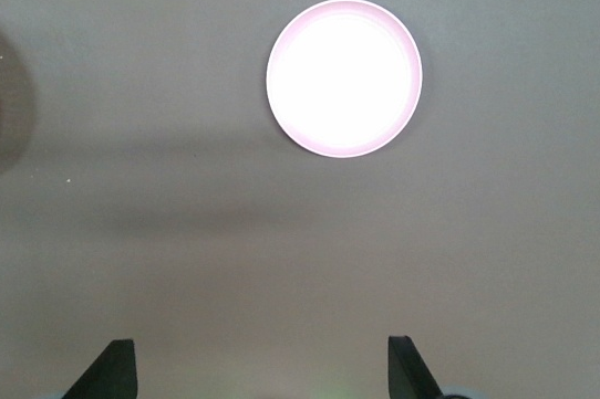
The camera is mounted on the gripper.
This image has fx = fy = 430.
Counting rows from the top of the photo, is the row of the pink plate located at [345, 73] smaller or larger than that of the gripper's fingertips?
Smaller.
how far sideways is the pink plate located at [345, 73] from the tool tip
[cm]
Right by 8.6 centimetres.
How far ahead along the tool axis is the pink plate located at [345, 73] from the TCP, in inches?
Around 16.2 inches.
